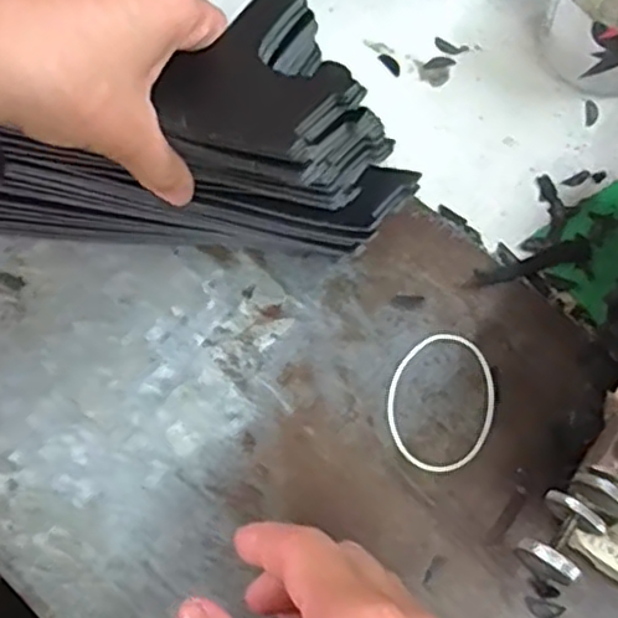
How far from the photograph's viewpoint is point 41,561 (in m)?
0.34

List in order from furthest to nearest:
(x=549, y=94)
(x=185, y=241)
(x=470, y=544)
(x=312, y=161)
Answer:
(x=549, y=94) → (x=185, y=241) → (x=470, y=544) → (x=312, y=161)

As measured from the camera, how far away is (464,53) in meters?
0.43

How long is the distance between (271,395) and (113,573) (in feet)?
0.33

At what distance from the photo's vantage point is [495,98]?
0.42 meters

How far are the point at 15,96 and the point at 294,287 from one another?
161mm

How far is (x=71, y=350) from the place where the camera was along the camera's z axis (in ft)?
1.23

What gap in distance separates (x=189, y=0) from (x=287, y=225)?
4.12 inches

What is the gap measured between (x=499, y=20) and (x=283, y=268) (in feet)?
0.63

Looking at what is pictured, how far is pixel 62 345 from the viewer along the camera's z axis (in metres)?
0.38

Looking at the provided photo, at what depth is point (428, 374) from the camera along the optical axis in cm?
36.2

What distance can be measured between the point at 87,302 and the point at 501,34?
264 millimetres

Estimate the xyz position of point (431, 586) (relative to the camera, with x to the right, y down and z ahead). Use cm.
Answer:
(5.1, 11.5, 33.3)

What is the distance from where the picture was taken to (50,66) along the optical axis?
25.8cm

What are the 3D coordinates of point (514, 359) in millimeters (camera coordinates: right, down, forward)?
(94, 23, 363)

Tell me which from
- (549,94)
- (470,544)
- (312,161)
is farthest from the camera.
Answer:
(549,94)

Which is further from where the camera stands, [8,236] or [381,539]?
[8,236]

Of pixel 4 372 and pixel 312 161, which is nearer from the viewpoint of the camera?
pixel 312 161

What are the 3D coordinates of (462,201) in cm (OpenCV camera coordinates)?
(7.7, -5.4, 39.5)

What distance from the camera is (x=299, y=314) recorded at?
37.4 centimetres

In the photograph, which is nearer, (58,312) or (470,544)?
(470,544)

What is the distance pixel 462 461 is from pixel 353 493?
1.96 inches

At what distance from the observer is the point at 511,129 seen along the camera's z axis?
16.14 inches
